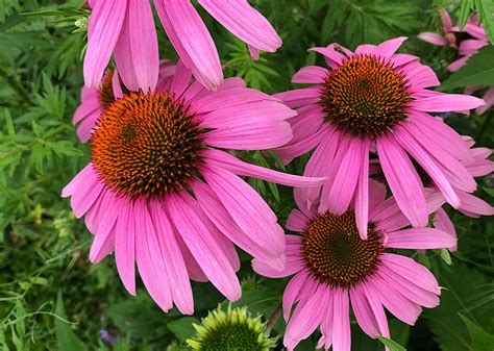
Does the flower disc florets near (146, 145) measure less than 0.02 metres from side to side?
Options: No | Yes
Answer: No
Distance, the pink coneflower flower head near (183, 186) to the drooping pink petal near (257, 170)?
Options: 0.03 metres | 0.08 metres | 0.02 metres | 0.05 metres
Answer: 0.03 metres
Quick one: depth of the drooping pink petal near (257, 170)?
Options: 0.05 metres | 0.22 metres | 0.10 metres | 0.02 metres
Answer: 0.22 metres
